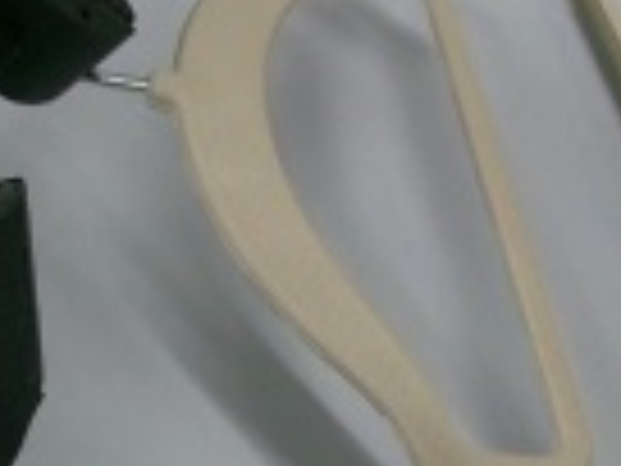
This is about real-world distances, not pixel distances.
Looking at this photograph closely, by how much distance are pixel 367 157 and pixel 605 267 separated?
61mm

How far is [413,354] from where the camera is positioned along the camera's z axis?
7.99 inches

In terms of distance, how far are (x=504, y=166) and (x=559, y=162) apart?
0.013 m

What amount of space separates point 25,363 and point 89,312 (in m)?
0.120

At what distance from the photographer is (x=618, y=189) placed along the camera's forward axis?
0.232m

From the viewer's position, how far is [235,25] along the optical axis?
205 millimetres

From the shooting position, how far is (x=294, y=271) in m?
0.177

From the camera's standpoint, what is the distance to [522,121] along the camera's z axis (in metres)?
0.247

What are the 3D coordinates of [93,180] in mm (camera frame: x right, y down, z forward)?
(-52, -13, 239)

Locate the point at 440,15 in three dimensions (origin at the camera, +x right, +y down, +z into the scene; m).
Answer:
(0.037, -0.061, 0.274)

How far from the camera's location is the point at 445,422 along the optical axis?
0.594ft

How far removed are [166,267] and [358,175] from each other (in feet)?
0.165

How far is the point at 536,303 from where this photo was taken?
21.2cm

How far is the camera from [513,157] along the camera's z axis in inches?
9.45

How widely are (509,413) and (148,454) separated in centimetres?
7.0

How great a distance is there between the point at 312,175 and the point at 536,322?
0.207ft

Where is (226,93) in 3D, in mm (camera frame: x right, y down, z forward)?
(-16, -27, 192)

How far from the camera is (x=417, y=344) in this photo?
20.5cm
